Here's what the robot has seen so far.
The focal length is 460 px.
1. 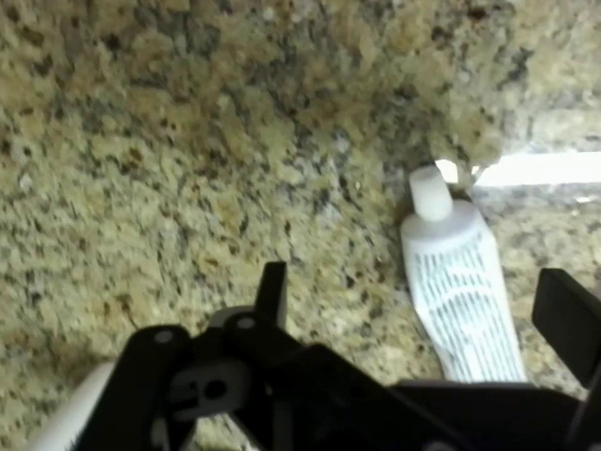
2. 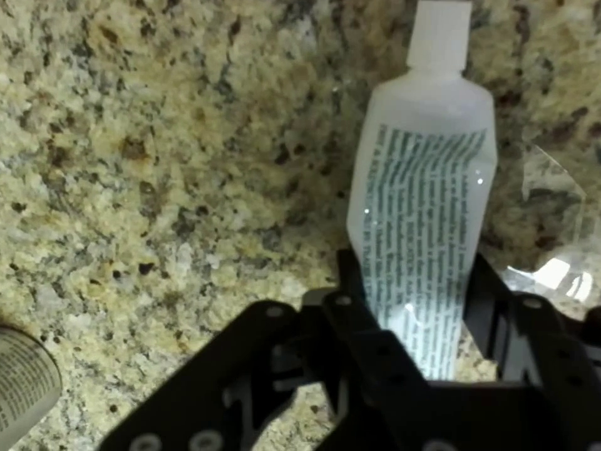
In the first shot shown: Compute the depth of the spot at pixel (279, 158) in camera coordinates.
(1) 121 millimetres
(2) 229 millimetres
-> (2)
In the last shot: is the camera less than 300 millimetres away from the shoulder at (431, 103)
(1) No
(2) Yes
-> (2)
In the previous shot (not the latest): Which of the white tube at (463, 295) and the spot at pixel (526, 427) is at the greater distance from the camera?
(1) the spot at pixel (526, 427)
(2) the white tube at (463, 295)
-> (2)
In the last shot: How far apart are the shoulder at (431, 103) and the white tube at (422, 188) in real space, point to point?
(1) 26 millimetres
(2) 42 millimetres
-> (1)
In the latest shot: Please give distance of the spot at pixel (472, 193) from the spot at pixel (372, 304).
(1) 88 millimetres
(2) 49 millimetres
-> (2)
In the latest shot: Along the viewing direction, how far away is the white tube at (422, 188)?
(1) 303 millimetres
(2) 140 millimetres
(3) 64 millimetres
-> (2)
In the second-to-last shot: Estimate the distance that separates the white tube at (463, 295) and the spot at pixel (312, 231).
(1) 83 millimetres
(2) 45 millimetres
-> (1)
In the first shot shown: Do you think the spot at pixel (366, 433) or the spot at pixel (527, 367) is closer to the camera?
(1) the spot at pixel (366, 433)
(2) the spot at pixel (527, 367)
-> (1)
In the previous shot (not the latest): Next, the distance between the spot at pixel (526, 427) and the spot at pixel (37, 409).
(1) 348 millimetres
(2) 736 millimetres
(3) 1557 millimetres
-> (1)
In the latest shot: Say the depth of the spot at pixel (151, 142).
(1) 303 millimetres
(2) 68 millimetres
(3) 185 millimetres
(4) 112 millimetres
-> (3)
